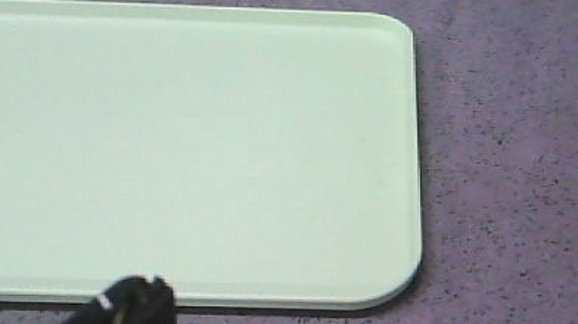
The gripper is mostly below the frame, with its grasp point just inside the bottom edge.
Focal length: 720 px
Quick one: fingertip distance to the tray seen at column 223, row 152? around 31.3 cm
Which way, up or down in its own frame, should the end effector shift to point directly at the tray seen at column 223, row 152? down
